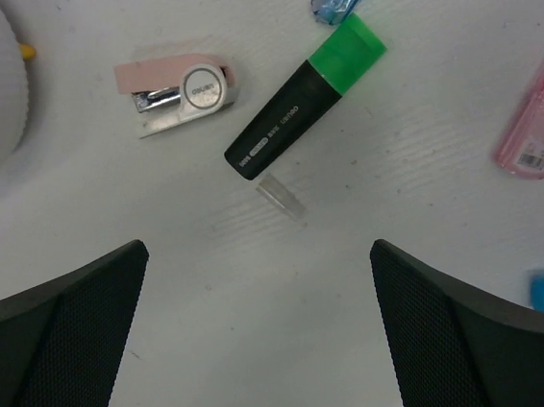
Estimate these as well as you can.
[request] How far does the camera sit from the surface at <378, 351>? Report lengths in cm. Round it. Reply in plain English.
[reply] Looking through the camera, the surface at <378, 351> is about 26 cm away.
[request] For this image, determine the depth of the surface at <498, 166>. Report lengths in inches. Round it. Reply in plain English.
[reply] The depth of the surface at <498, 166> is 8 in.
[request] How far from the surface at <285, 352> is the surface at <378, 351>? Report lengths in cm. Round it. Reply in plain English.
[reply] From the surface at <378, 351> to the surface at <285, 352> it is 7 cm.
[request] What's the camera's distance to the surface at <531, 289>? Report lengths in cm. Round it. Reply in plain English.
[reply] The estimated depth of the surface at <531, 289> from the camera is 22 cm.
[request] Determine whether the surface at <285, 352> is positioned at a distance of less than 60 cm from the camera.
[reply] yes
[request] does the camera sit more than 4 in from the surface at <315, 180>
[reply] yes
